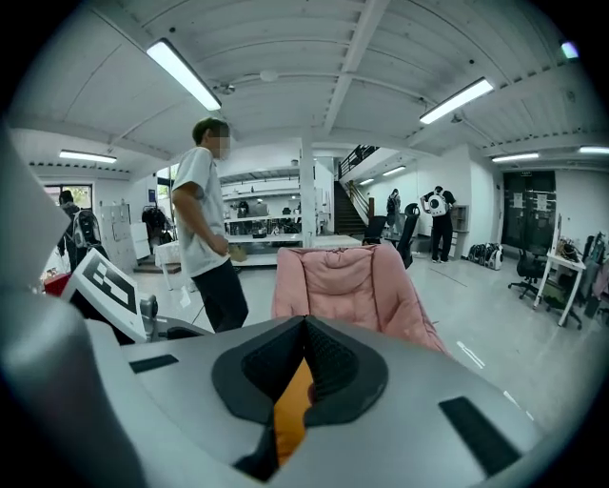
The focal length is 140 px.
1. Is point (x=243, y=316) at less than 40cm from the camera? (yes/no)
No
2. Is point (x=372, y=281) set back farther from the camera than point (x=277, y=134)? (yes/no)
No
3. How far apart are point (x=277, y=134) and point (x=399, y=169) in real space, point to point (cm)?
About 397cm
